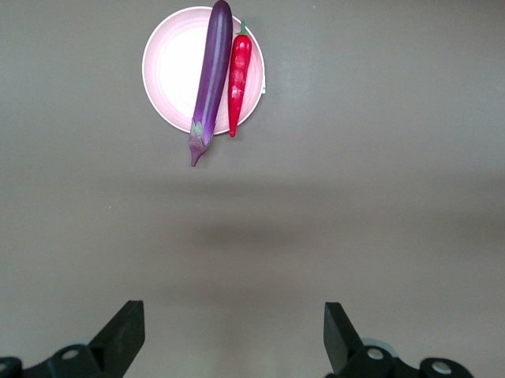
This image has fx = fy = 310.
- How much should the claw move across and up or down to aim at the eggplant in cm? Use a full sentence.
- The lateral and vertical move bringing the gripper in line with the eggplant is 5.9 cm to the left and 21.3 cm up.
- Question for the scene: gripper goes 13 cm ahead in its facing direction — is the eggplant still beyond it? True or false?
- True.
